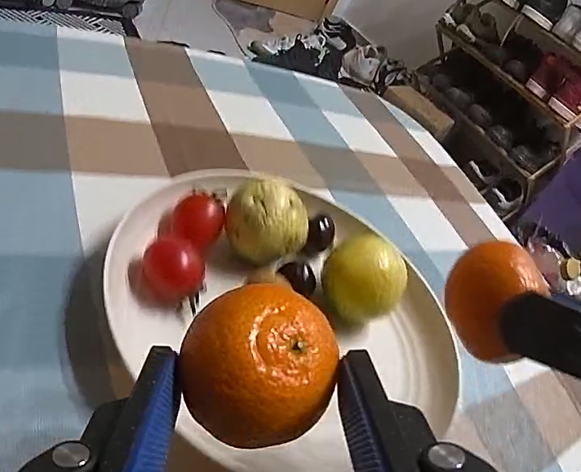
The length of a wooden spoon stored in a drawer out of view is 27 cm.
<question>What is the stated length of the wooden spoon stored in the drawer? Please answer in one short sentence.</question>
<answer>The wooden spoon is stated to be 27 cm long.</answer>
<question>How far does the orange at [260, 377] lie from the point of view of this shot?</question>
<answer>0.118 m.</answer>
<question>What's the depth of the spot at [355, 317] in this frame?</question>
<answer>0.308 m.</answer>
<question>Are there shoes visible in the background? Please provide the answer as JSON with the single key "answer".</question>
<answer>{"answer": "yes"}</answer>
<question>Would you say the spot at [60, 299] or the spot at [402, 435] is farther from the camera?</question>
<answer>The spot at [60, 299].</answer>
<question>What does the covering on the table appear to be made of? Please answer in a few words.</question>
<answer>Woven fabric or cloth</answer>
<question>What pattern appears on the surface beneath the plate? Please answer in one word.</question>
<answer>Checkered</answer>
